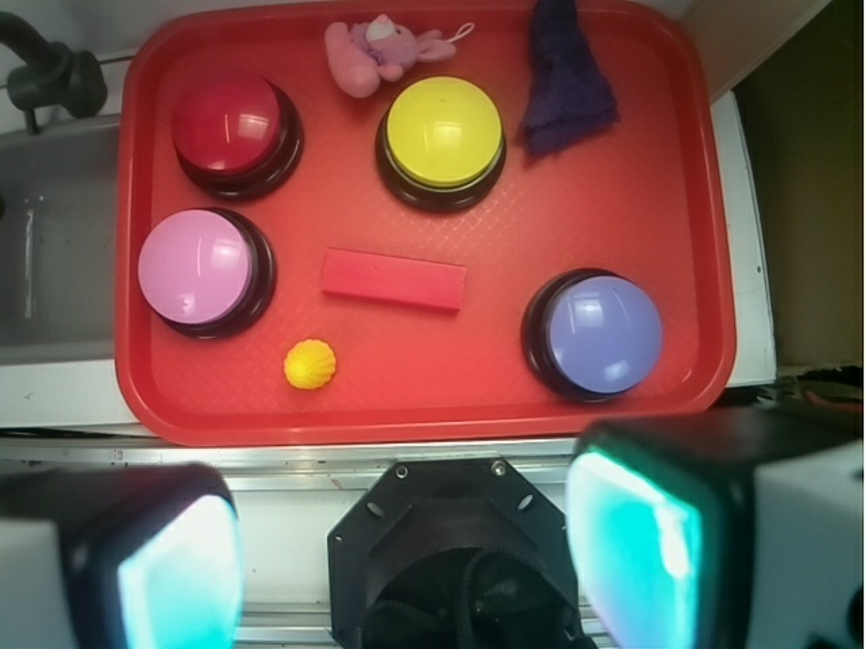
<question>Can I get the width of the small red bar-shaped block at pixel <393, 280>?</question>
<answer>2.8 centimeters</answer>
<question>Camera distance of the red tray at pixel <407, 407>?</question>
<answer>29.4 centimeters</answer>
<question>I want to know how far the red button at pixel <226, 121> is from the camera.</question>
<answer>27.2 centimeters</answer>
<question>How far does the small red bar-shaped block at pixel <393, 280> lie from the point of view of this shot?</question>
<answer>28.2 centimeters</answer>
